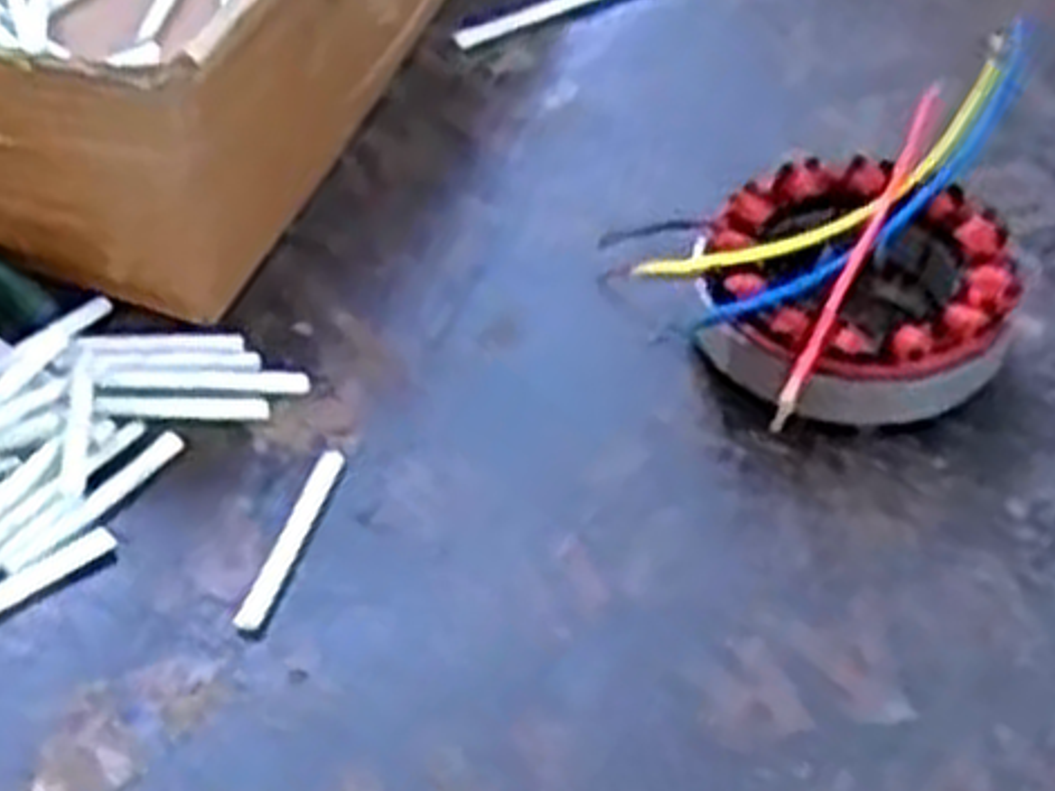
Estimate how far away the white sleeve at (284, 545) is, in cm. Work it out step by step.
Opposite edges: (340, 451), (242, 636)
True size ≈ 5.6 cm
Size in the image = √((340 - 242)² + (636 - 451)²) = 209 px
Focal length ≈ 1760 px
Depth = focal length × true size / size in the image = 1760 × 5.6 / 209 = 47.2 cm
